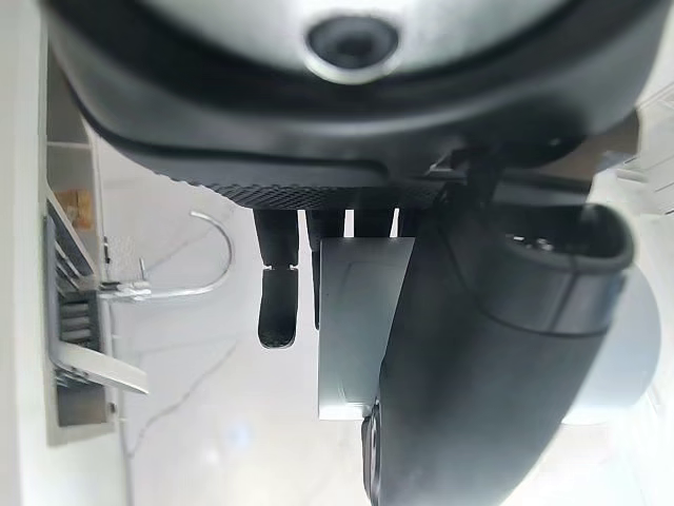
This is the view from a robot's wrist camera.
How much extra depth does pixel column 238, row 460 have over pixel column 496, row 452, in centimeters? Reply in plain English.
Pixel column 238, row 460 is more remote from the camera than pixel column 496, row 452 by 72.2 cm.
How far is pixel column 517, row 449 from where the picture was taken, in centimeters? Reply in plain English.
The depth of pixel column 517, row 449 is 6.8 cm.
between pixel column 631, row 336 and pixel column 273, row 240 which is further from camera
Reply in plain English.
Depth comparison of pixel column 631, row 336 and pixel column 273, row 240: the farther is pixel column 273, row 240.
Tell me the distance between pixel column 443, row 95 and pixel column 238, row 460. [centimeters] Reply in plain English.
From pixel column 443, row 95 to pixel column 238, row 460 it is 94.6 cm.
How far does pixel column 517, row 449 sit from pixel column 631, row 336, in centimeters? Reply in plain English.
In the real scene, pixel column 631, row 336 and pixel column 517, row 449 are separated by 6.9 cm, point to point.
Estimate the true distance between pixel column 496, row 452 and pixel column 273, row 240. [centimeters] Reply in plain English.
Pixel column 496, row 452 and pixel column 273, row 240 sit about 11.7 cm from each other.
